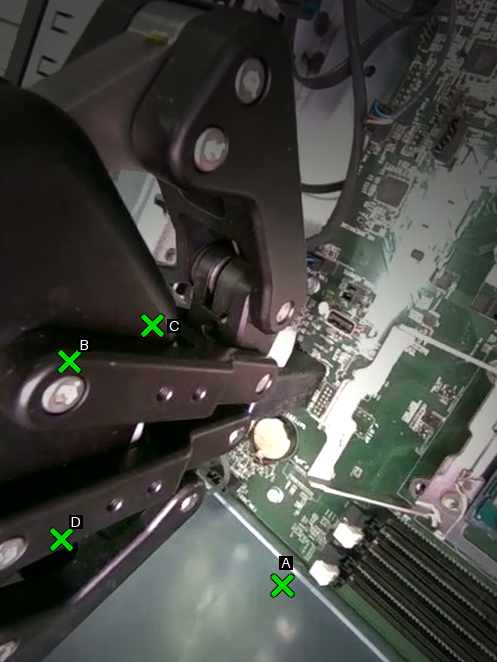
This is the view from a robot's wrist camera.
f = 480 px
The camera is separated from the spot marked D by 7.8 centimeters.
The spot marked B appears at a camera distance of 6.4 centimeters.
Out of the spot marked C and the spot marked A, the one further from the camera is the spot marked A.
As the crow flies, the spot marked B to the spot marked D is 3.5 centimeters.
